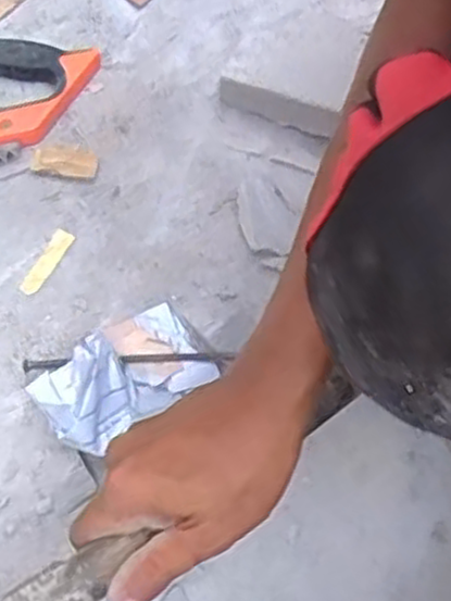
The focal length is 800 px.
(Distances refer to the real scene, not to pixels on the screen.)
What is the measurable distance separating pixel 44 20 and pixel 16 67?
66mm

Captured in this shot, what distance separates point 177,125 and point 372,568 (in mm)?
368

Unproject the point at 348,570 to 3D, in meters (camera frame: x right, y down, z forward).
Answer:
(0.081, 0.178, 0.563)

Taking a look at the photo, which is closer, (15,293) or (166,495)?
(166,495)

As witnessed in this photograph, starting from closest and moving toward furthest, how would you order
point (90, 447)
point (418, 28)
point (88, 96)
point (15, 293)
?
point (418, 28) → point (90, 447) → point (15, 293) → point (88, 96)

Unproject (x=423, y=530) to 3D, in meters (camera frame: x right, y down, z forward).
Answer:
(0.133, 0.154, 0.573)

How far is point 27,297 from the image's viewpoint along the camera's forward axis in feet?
1.993

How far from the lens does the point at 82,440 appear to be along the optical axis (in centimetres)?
53.3

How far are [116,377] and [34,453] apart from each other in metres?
0.078

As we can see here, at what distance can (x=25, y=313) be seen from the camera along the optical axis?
0.604 m

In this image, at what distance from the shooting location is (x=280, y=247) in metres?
0.622

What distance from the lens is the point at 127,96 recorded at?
67.7cm

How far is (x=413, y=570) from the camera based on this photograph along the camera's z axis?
563 mm

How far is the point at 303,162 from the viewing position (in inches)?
26.29

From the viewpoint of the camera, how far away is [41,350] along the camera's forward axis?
59.5 cm

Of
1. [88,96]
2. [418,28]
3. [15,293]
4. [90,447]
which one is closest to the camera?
[418,28]

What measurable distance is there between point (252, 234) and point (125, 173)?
0.120 m

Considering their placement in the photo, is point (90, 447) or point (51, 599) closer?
point (51, 599)

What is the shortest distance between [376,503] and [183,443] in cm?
22.2

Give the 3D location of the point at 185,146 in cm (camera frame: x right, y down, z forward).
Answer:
(-3.4, -12.9, 65.4)

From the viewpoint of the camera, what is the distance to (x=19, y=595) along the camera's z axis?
1.287 ft

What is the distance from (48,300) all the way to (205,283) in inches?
4.79
